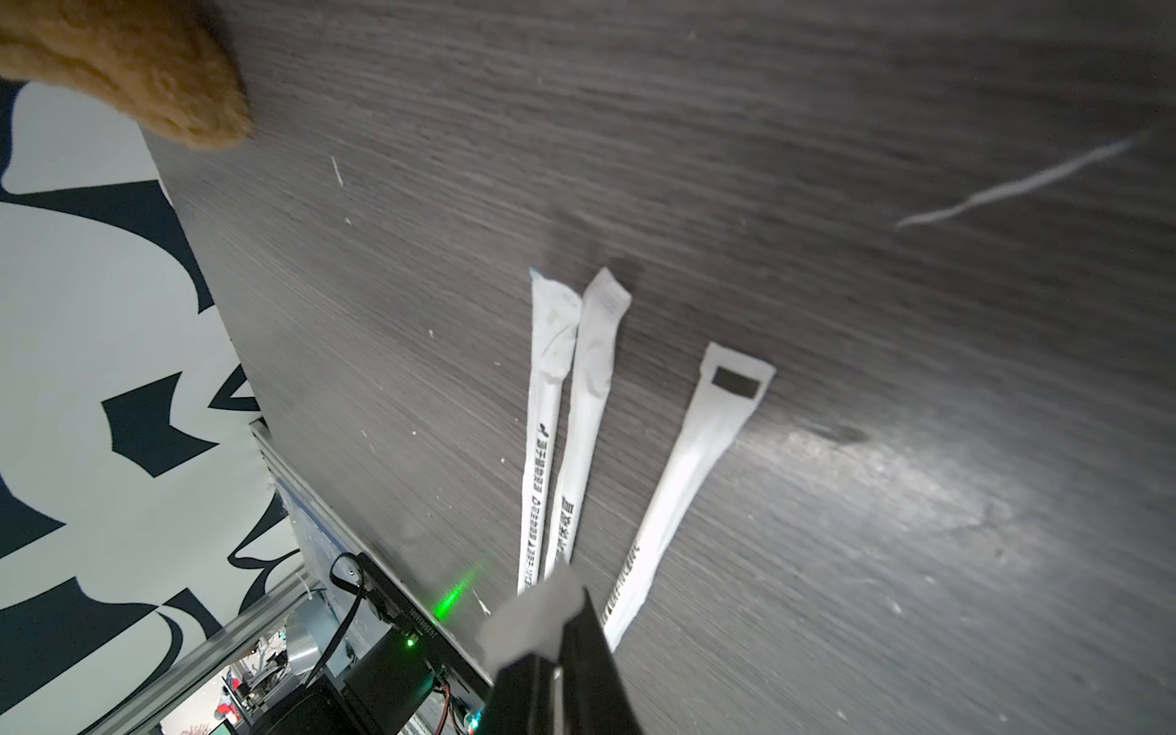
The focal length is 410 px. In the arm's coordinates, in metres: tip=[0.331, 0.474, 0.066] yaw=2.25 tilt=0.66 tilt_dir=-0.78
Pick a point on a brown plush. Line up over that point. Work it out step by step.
Brown plush: pixel (132, 52)
Going straight down, the gripper lands at: (651, 495)
Offset right in the image ≈ -0.200 m
Offset up in the image ≈ 0.109 m
Image right, in the arm's axes = (cos(yaw), sin(yaw)) = (cos(2.25), sin(2.25)) = (-0.628, 0.778)
Image up, in the arm's axes = (-sin(yaw), cos(yaw)) = (-0.778, -0.628)
Move = offset right × image right + offset up × image up = -0.200 × (-0.628, 0.778) + 0.109 × (-0.778, -0.628) = (0.041, -0.224) m
Goal = tip + move = (0.331, 0.474) + (0.041, -0.224) = (0.372, 0.250) m
Distance to move = √(0.041² + (-0.224)²) = 0.228 m
Lined up before moving (within 0.02 m)? 0.228 ≥ 0.02, so no
